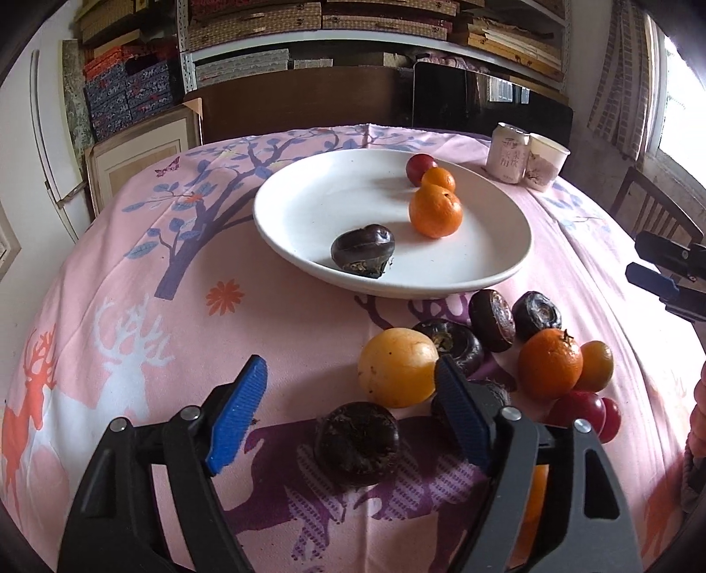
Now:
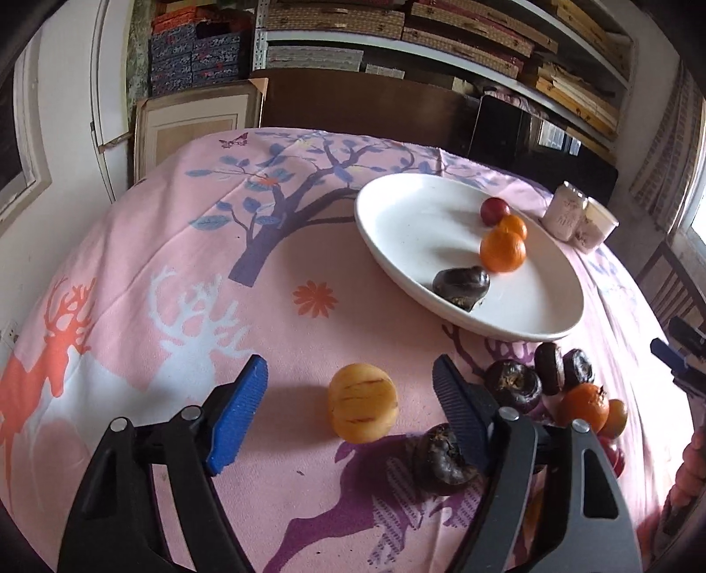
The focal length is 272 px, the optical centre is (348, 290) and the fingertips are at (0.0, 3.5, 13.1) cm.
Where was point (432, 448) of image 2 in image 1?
[330, 430]
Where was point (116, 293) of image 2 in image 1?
[71, 331]
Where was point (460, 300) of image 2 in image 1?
[359, 266]
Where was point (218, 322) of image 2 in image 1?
[146, 337]
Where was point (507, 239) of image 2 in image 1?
[428, 192]
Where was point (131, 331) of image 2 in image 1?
[84, 360]
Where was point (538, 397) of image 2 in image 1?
[479, 357]
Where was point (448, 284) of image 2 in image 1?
[340, 251]
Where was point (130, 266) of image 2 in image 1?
[81, 305]
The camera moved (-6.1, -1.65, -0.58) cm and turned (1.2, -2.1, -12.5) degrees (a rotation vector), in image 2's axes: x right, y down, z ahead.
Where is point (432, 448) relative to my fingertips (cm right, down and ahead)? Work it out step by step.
Match in image 1: (330, 430)
Lens distortion: too large to triangulate
Depth ≈ 11.4 cm
Right of the camera ≈ 4.2 cm
Down from the camera ≈ 7.9 cm
From the fingertips = (right, down, depth) - fingertips = (4.2, 7.9, 11.4) - (0.0, 3.5, 13.1) = (4.2, 4.4, -1.7) cm
Between the fingers? no
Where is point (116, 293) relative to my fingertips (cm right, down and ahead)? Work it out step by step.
Match in image 1: (71, 331)
Lens distortion: too large to triangulate
Depth ≈ 15.8 cm
Right of the camera ≈ -18.6 cm
Down from the camera ≈ 0.2 cm
From the fingertips = (right, down, depth) - fingertips = (-18.6, 0.2, 15.8) - (0.0, 3.5, 13.1) = (-18.6, -3.3, 2.7) cm
Between the fingers? no
